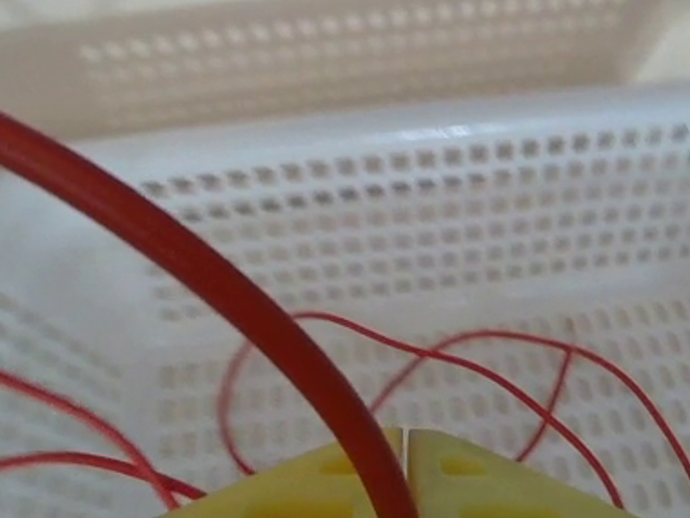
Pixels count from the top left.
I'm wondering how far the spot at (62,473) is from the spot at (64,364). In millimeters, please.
38
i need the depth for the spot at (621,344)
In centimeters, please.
31.9
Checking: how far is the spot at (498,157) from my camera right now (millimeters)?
277
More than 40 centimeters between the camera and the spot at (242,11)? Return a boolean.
False
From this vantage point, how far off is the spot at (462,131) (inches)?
10.5
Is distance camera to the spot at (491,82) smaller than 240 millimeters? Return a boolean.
False
